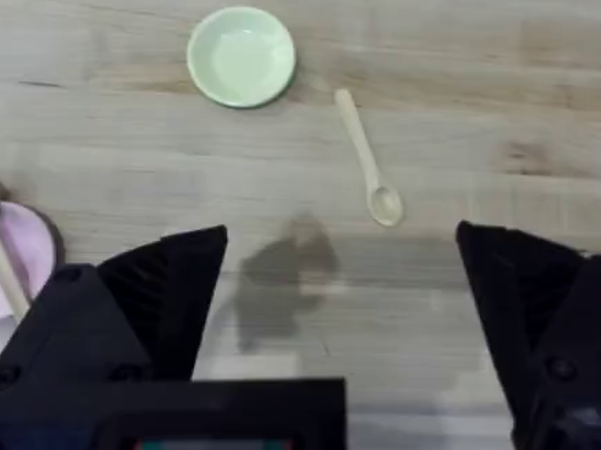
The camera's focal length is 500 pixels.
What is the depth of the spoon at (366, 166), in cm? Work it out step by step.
Physical size ≈ 10.9 cm
Edge pixels: (333, 96), (395, 225)
Size in the image = sqrt((395 - 333)^2 + (225 - 96)^2) = 143 px
Depth = focal length * physical size / size in the image = 500 * 10.9 / 143 = 38.1 cm
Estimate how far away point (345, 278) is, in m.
0.36
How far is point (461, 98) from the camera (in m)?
0.40
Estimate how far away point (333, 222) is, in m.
0.37
